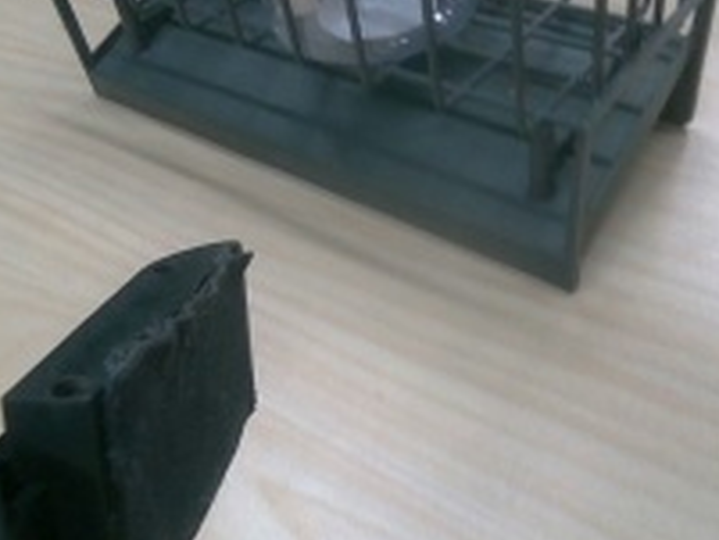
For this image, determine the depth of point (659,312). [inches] 8.6 inches
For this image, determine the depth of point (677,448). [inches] 7.5 inches
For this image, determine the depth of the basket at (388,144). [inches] 10.4 inches
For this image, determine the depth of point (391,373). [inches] 8.7 inches
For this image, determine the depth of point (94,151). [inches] 12.5 inches
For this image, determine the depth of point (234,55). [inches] 12.3 inches
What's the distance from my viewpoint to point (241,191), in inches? 11.3 inches
